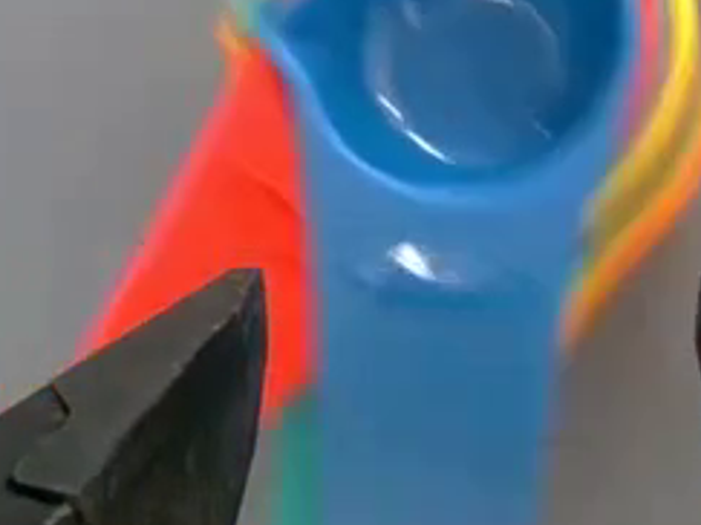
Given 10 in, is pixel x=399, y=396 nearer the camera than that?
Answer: Yep
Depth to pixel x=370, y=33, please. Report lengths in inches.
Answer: 6.2 in
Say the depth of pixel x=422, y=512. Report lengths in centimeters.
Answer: 15.3 cm
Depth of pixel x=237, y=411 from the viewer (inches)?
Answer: 3.8 in
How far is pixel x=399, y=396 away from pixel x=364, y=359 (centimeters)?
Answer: 0.8 cm
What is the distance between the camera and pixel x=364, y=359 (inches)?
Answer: 5.8 in
